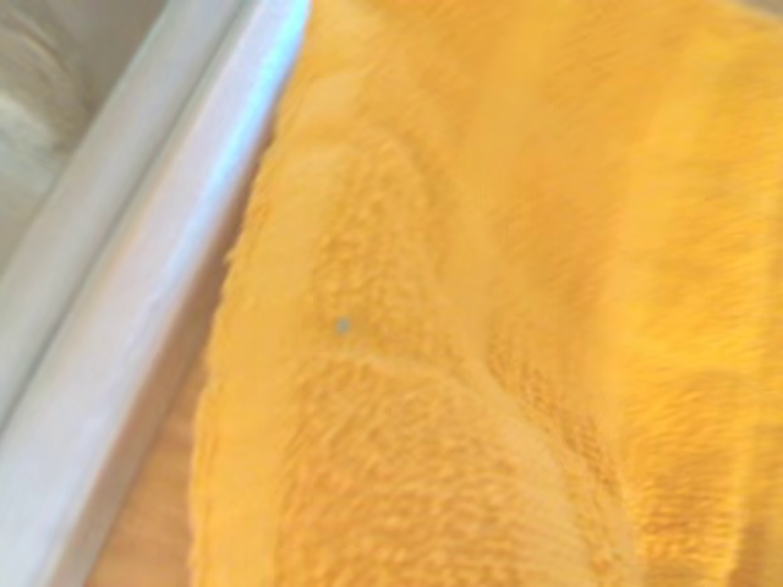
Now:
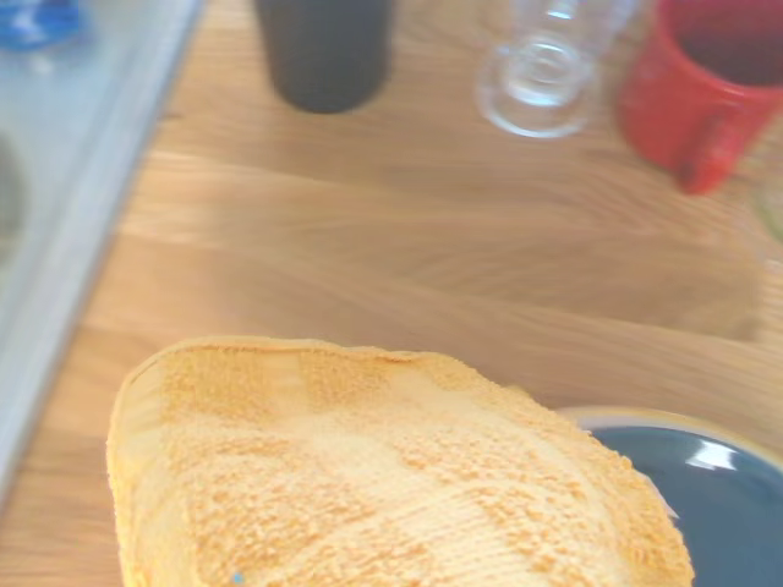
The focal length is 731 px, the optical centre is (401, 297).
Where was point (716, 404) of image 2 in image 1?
out of view
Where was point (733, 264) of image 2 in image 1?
out of view
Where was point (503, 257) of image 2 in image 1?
out of view
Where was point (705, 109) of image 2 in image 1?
out of view
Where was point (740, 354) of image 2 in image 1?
out of view
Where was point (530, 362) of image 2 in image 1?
out of view
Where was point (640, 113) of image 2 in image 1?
out of view
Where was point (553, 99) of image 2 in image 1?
out of view
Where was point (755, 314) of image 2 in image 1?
out of view
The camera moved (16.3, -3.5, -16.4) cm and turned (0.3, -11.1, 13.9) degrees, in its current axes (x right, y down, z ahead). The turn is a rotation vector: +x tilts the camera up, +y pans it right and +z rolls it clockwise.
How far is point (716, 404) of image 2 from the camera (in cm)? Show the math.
Same point in image 1: out of view, so can't triangulate
Depth by eye ≈ 35.5 cm
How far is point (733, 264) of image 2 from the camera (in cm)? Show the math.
Same point in image 1: out of view, so can't triangulate
Depth by eye ≈ 38.3 cm
